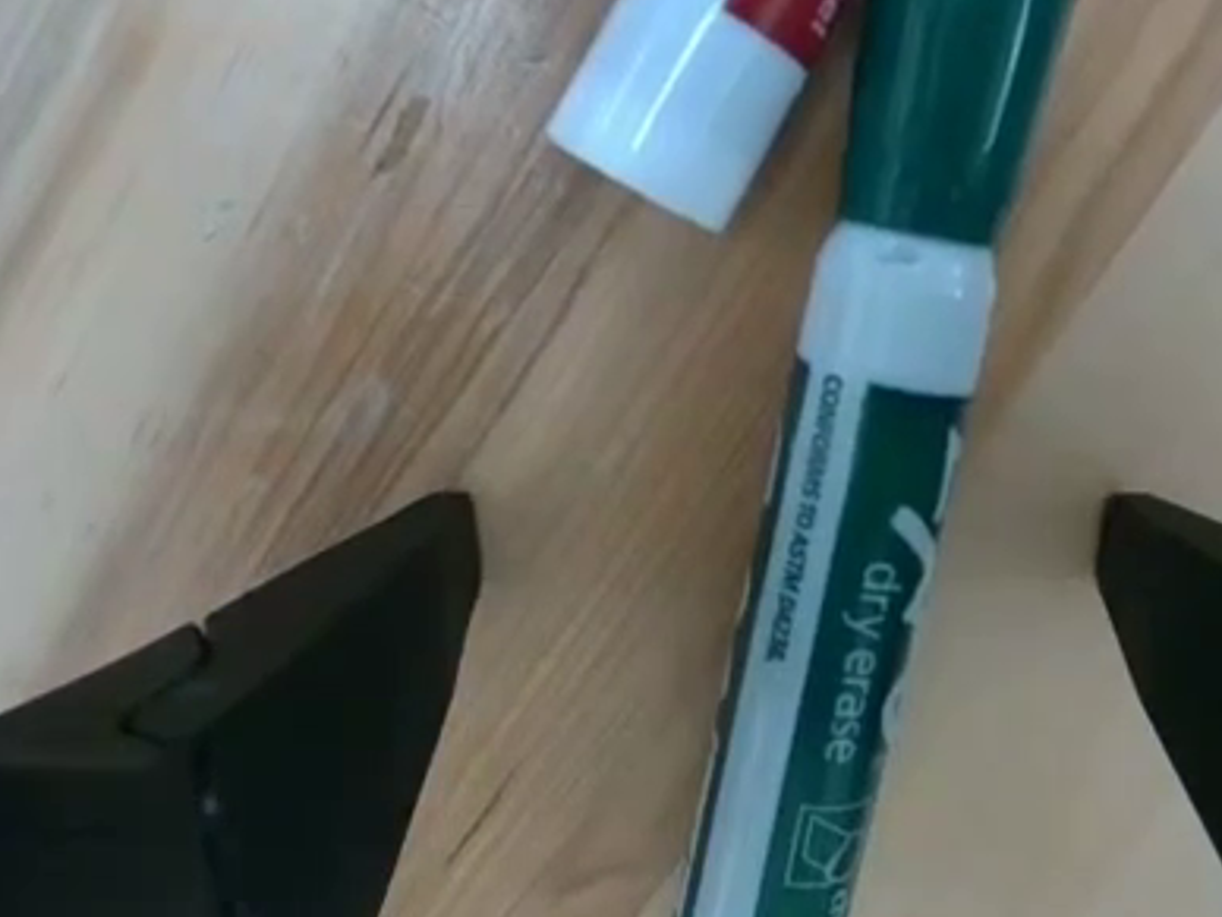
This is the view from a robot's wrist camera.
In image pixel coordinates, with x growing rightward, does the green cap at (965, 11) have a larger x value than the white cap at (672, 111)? yes
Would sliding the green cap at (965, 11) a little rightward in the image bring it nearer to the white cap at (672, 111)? no
